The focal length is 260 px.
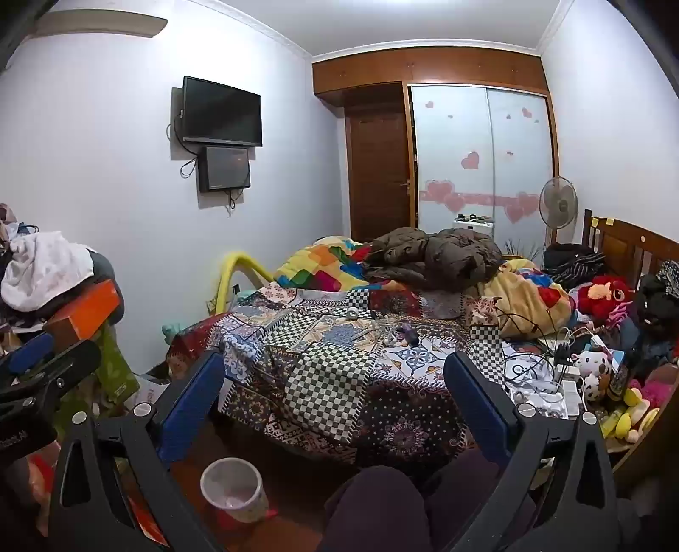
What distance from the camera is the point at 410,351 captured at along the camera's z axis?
2.166 feet

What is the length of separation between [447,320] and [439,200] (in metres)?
1.828

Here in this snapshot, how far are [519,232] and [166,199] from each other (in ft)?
9.426

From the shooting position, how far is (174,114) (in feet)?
3.514

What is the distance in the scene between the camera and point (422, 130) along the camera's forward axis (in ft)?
6.965

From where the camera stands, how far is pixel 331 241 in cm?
145.1

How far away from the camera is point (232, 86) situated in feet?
4.267

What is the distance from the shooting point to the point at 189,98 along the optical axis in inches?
41.41

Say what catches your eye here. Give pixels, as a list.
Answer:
- fan [558, 204]

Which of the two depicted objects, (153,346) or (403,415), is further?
(153,346)

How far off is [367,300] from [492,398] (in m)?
0.933

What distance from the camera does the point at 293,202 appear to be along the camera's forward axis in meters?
2.327

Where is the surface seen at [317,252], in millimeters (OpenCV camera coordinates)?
(-71, -141, 1320)

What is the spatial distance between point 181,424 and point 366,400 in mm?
560

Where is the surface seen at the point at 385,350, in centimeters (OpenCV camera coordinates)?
(14.5, 18.9, 67.7)

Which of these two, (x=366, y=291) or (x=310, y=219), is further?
(x=310, y=219)

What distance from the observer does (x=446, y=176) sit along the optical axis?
2.188 meters

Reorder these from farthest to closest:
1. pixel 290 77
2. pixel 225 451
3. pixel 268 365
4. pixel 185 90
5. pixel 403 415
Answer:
1. pixel 290 77
2. pixel 185 90
3. pixel 225 451
4. pixel 268 365
5. pixel 403 415
